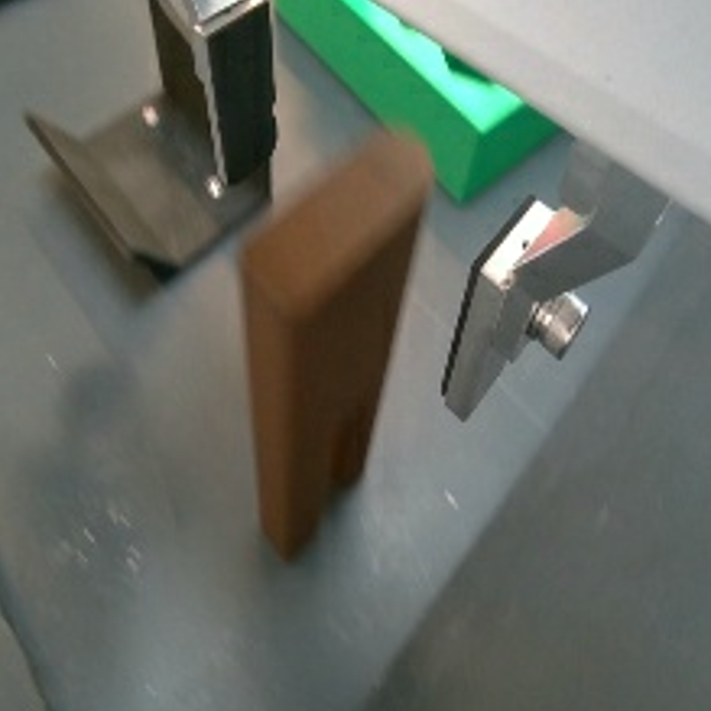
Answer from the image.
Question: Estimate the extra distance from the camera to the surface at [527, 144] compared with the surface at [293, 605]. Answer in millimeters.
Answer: 147 millimetres

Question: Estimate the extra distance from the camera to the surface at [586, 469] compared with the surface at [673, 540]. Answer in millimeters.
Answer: 50 millimetres

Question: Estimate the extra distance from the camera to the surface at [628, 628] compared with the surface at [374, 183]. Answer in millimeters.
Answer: 40 millimetres

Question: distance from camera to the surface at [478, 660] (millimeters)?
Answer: 203 millimetres

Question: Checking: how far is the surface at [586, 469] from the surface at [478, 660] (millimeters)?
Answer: 91 millimetres

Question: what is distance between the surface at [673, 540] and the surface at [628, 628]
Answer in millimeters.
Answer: 35 millimetres

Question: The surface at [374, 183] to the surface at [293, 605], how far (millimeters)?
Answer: 160 millimetres

